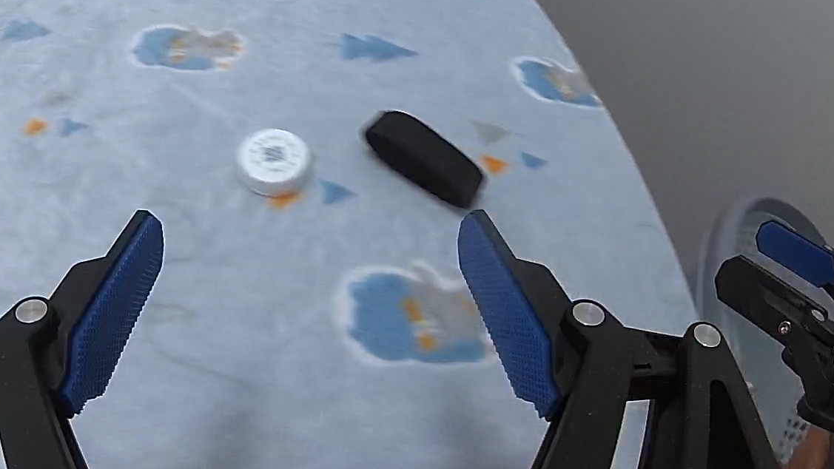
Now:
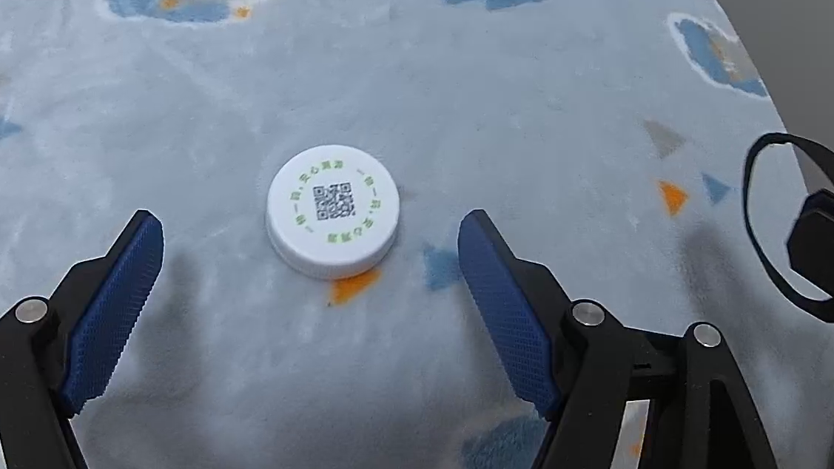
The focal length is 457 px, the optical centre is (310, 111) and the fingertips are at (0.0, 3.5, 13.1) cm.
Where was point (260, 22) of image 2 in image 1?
[233, 71]
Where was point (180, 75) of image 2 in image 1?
[185, 98]
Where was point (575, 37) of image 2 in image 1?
[433, 76]
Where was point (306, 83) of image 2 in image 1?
[258, 103]
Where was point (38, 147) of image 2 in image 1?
[98, 135]
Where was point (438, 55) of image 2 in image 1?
[336, 89]
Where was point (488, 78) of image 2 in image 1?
[367, 100]
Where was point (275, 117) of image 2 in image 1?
[241, 120]
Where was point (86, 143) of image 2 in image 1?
[130, 133]
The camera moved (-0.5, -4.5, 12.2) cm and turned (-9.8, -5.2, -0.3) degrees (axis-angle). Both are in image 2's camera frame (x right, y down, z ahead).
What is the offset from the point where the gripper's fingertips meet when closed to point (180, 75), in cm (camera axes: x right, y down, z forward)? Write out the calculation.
Match in image 1: (185, 98)
Lens distortion: small
With the camera's turn undone = (185, 98) rotated by (9.8, 5.2, 0.3) degrees = (227, 19)
Shift in y = 19 - 75 = -56 px
Pixels from centre = 19 - 111 = -92 px
Depth = (focal length · move down - pixels from centre · move ahead) / shift = (457 · (-4.5) - (-92) · 12.2) / (-56) = (-2056.5 - (-1122.4)) / (-56) = -934.1 / (-56) = 16.7 cm
Right of the camera ≈ -5.0 cm
Down from the camera ≈ -1.3 cm
Offset = (right, down, depth) - fingertips = (-5.0, -1.3, 16.7) - (0.0, 3.5, 13.1) = (-5.0, -4.8, 3.6) cm
Is that point where the fingertips would close? no
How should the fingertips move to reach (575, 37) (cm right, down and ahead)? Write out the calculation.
Match in image 1: (433, 76)
Lens distortion: too large to triangulate
Depth ≈ 18.1 cm
Right of the camera ≈ 12.0 cm
Down from the camera ≈ -3.4 cm
Offset = (right, down, depth) - fingertips = (12.0, -3.4, 18.1) - (0.0, 3.5, 13.1) = (12.0, -6.9, 5.0) cm
Is that point where the fingertips would close? no
